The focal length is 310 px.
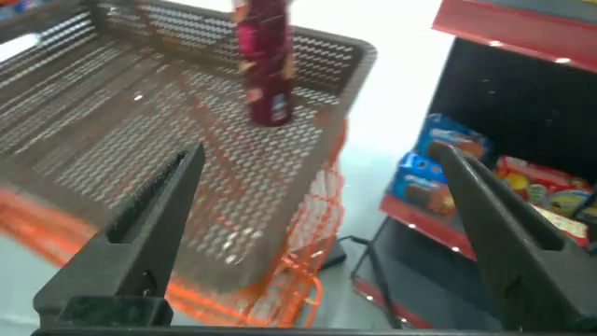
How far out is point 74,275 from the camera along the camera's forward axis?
0.069m

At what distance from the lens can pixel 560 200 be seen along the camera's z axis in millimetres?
596

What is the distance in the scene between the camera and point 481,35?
0.359 m

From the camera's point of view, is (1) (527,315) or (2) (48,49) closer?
(1) (527,315)

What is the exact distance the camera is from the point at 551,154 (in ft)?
1.994

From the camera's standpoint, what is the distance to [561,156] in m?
0.601

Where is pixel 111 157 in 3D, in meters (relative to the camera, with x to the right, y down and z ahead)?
(-0.233, -0.019, 0.379)

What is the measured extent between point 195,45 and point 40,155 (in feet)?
0.898

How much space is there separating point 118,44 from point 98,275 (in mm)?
603

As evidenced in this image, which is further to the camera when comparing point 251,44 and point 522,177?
point 522,177

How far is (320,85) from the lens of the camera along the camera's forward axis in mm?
452

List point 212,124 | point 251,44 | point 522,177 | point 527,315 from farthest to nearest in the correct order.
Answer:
point 522,177 > point 212,124 > point 251,44 > point 527,315

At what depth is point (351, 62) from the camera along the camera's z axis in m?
0.415

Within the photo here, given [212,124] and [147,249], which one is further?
[212,124]

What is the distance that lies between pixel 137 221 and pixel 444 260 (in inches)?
40.75

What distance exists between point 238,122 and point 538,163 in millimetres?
621

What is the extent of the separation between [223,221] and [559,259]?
292mm

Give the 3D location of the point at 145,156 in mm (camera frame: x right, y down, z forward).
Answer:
(-190, -20, 380)

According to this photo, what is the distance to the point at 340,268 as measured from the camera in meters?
1.017

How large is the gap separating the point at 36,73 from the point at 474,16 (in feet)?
2.088

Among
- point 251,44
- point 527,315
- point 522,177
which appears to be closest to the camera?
point 527,315

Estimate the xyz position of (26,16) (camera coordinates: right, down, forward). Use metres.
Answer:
(-0.410, -0.235, 0.457)

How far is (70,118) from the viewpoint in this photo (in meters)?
0.421
